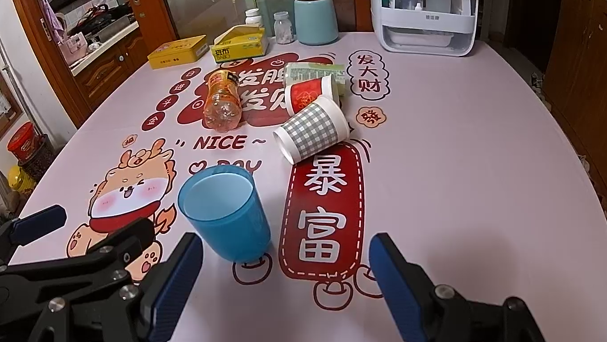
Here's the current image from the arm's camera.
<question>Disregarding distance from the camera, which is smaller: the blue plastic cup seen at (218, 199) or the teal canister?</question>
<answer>blue plastic cup</answer>
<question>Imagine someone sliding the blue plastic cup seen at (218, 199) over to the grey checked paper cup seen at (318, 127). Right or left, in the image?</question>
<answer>right</answer>
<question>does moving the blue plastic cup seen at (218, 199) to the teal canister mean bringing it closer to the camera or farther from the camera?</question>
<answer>farther</answer>
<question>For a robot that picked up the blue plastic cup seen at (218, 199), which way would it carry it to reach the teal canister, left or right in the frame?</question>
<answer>right</answer>
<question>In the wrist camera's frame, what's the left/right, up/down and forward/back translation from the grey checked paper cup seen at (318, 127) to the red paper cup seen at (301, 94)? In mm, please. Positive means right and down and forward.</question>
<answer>[-18, -59, 64]</answer>
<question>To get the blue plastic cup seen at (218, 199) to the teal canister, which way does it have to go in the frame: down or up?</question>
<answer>up</answer>
